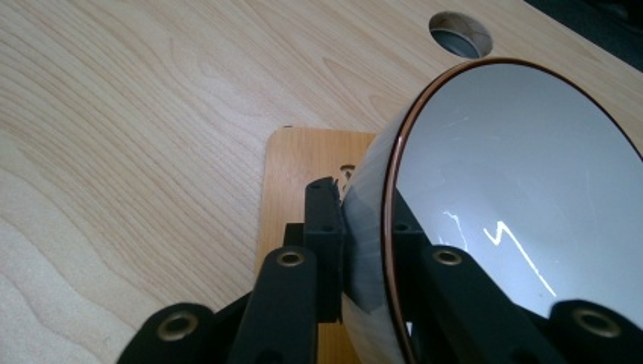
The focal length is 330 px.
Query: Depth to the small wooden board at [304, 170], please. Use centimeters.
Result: Approx. 16.9 cm
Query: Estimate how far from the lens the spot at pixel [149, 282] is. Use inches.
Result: Approx. 5.3 in
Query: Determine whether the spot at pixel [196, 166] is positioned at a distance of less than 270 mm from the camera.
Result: Yes
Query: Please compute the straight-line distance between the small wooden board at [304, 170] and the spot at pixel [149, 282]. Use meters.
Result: Approx. 0.085 m
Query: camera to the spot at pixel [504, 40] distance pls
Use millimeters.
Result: Approx. 255 mm
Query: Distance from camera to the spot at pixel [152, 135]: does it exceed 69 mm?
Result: Yes
